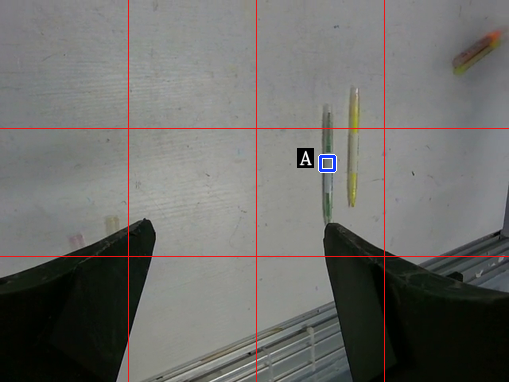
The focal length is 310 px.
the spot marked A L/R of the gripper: right
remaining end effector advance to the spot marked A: 7.0in
